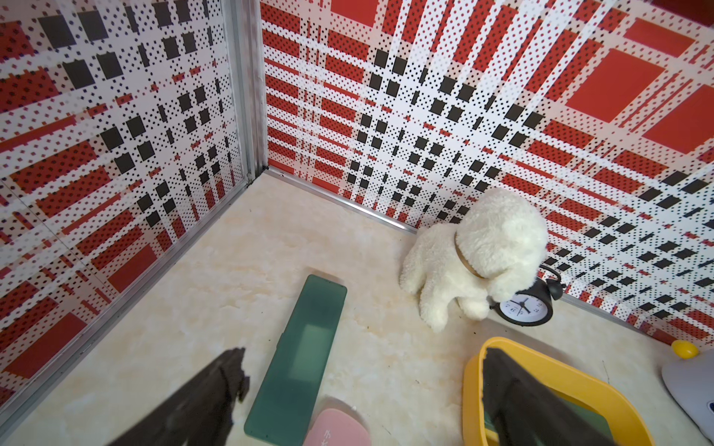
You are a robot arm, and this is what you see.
Depth-wise, of point <244, 283> and point <512, 335>, the nearer is point <244, 283>.
Depth-wise, of point <238, 118> and point <508, 37>, the nearer is point <508, 37>.
Depth-wise, of point <407, 291> and point <174, 325>, the nearer is point <174, 325>.
From the viewpoint of this photo, point <272, 362> is 32 cm away.
